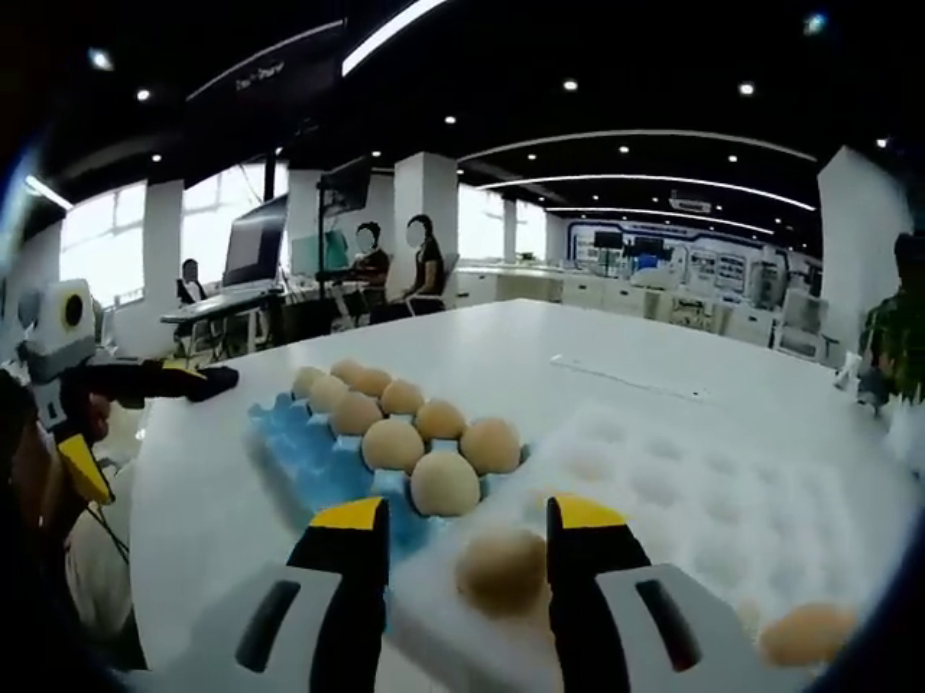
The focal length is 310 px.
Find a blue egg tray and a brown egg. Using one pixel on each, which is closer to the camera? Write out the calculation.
Blue egg tray: pixel (315, 465), depth ≈ 18.3 cm
Brown egg: pixel (438, 419), depth ≈ 21.4 cm
Compare the depths: 18.3 < 21.4
Closer: blue egg tray
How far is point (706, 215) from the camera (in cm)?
440.5
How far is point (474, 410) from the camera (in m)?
0.331
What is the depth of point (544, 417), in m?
0.313
